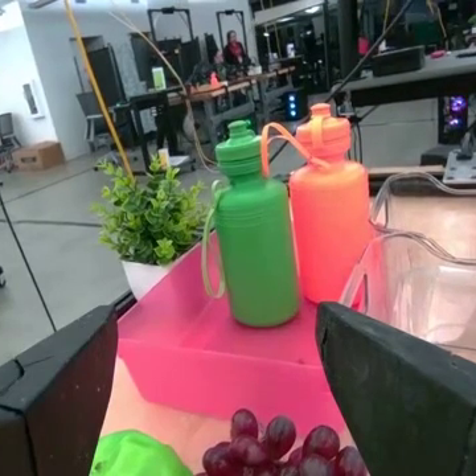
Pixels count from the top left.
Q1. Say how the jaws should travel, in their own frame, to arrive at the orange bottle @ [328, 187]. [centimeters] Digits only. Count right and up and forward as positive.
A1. (12.6, -2.8, 28.0)

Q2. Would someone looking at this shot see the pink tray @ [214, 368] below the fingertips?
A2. yes

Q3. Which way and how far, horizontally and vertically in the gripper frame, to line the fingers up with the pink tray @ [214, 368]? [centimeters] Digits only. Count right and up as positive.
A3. (1.6, -12.7)

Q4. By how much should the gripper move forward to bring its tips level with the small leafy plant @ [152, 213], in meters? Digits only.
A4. 0.333

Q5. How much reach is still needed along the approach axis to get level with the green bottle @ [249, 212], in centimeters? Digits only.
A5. 26.9

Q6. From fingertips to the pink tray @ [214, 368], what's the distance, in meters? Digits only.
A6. 0.199

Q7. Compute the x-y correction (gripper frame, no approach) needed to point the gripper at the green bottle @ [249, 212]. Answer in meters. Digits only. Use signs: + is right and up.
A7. (0.054, -0.049)

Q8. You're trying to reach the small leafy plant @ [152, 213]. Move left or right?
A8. left

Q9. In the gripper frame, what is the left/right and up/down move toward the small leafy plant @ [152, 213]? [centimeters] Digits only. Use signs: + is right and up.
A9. (-3.5, -6.8)

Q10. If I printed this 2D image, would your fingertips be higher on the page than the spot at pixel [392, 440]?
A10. yes

